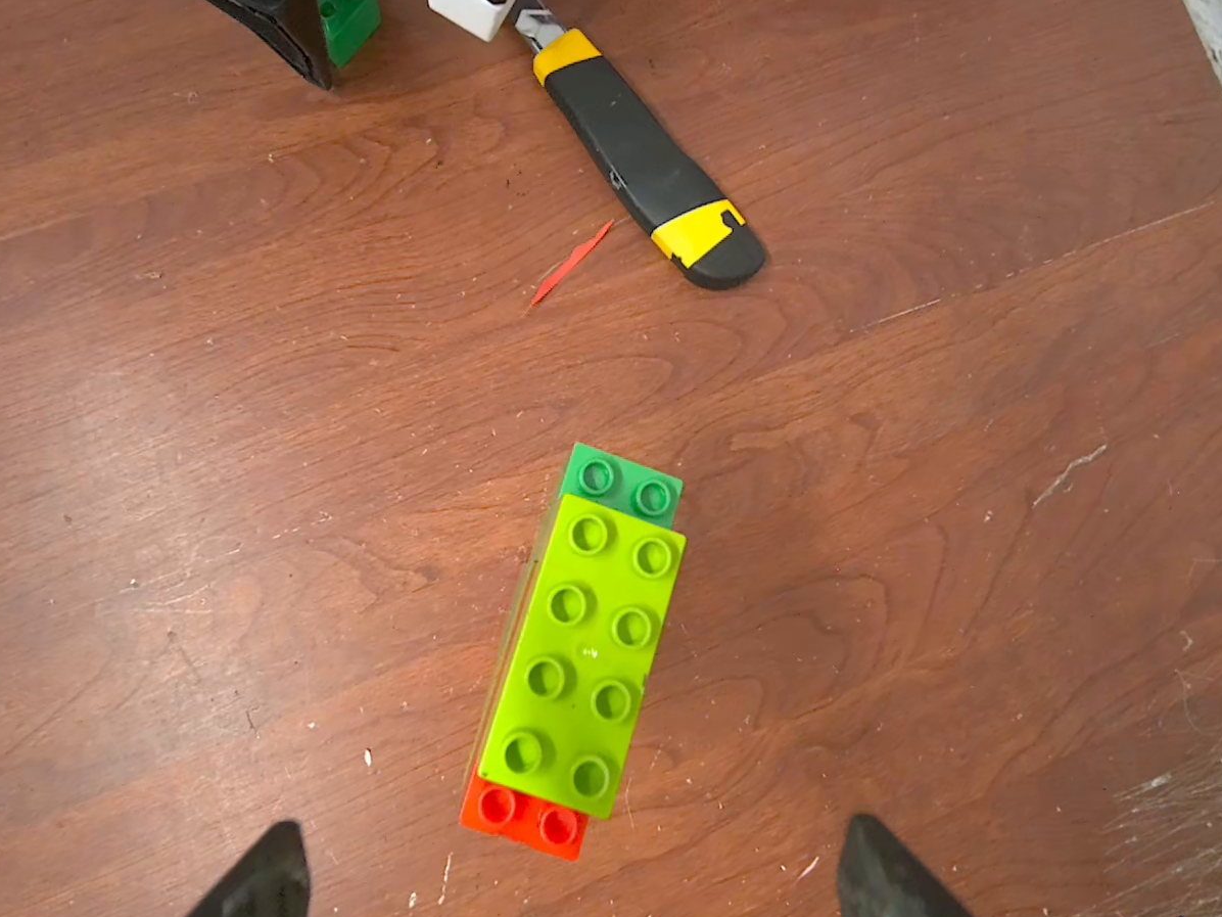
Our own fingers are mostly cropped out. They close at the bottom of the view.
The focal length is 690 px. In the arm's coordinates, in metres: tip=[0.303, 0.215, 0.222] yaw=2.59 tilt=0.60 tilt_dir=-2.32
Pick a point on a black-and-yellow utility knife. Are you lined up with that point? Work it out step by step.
Black-and-yellow utility knife: pixel (697, 227)
Where the gripper would land if it went straight down: (547, 750)
Offset right in the picture ≈ 0.079 m
Offset up in the picture ≈ 0.184 m
Picture right, in the arm's axes = (cos(yaw), sin(yaw)) = (cos(2.59), sin(2.59)) = (-0.852, 0.524)
Picture up, in the arm's axes = (-sin(yaw), cos(yaw)) = (-0.524, -0.852)
Move = offset right × picture right + offset up × picture up = 0.079 × (-0.852, 0.524) + 0.184 × (-0.524, -0.852) = (-0.164, -0.115) m
New position = tip + move = (0.303, 0.215) + (-0.164, -0.115) = (0.139, 0.100) m
Length of the move = √((-0.164)² + (-0.115)²) = 0.200 m
Lined up (within 0.02 m)? 0.200 ≥ 0.02, so no
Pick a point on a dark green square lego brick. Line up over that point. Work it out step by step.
Dark green square lego brick: pixel (349, 9)
Where the gripper would land if it went straight down: (547, 750)
Offset right in the picture ≈ -0.082 m
Offset up in the picture ≈ 0.268 m
Picture right, in the arm's axes = (cos(yaw), sin(yaw)) = (cos(2.59), sin(2.59)) = (-0.852, 0.524)
Picture up, in the arm's axes = (-sin(yaw), cos(yaw)) = (-0.524, -0.852)
Move = offset right × picture right + offset up × picture up = -0.082 × (-0.852, 0.524) + 0.268 × (-0.524, -0.852) = (-0.071, -0.271) m
New position = tip + move = (0.303, 0.215) + (-0.071, -0.271) = (0.232, -0.056) m
Length of the move = √((-0.071)² + (-0.271)²) = 0.280 m
Already lined up (within 0.02 m)? 0.280 ≥ 0.02, so no
